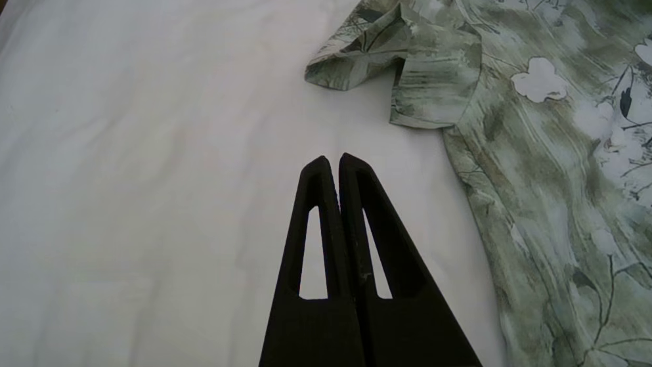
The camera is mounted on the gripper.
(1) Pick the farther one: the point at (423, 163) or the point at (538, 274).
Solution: The point at (423, 163)
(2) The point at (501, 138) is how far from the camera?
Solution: 287 millimetres
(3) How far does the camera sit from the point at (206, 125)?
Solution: 322 millimetres
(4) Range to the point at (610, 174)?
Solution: 277 millimetres
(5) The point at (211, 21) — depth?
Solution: 374 millimetres
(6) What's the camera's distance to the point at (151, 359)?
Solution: 245 millimetres
